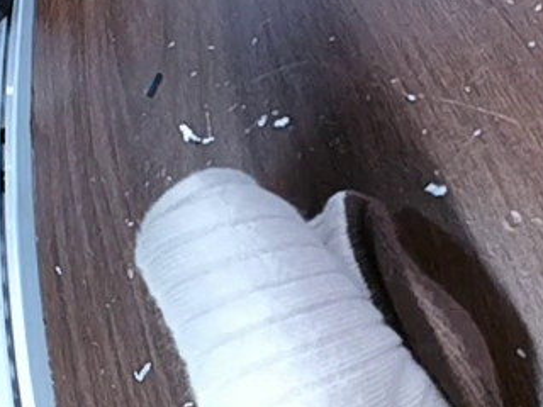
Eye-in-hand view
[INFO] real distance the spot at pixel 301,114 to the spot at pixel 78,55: 14 centimeters.
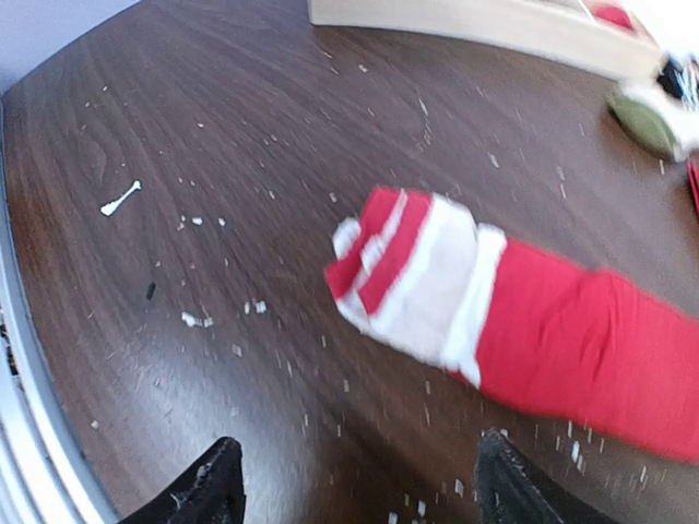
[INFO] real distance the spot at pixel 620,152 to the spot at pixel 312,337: 26 centimeters.
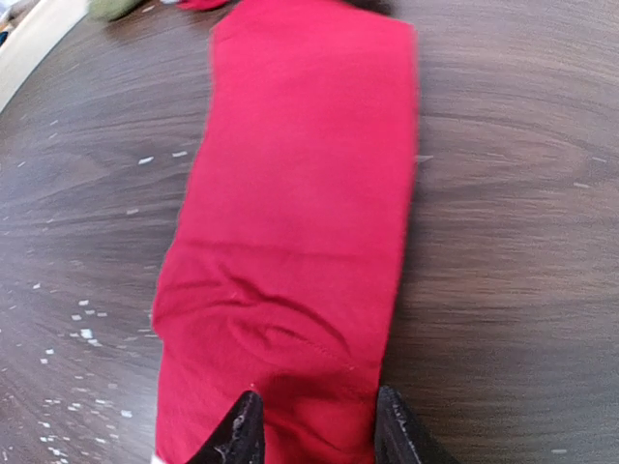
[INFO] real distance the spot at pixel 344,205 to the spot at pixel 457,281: 4 centimeters.
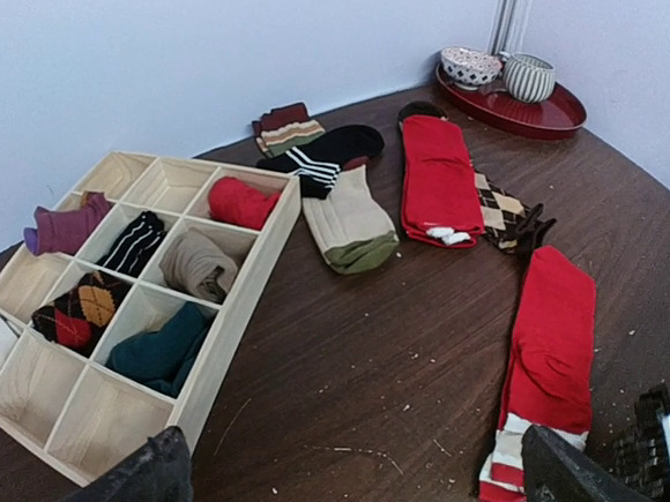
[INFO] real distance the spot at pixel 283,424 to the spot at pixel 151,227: 23 centimeters.
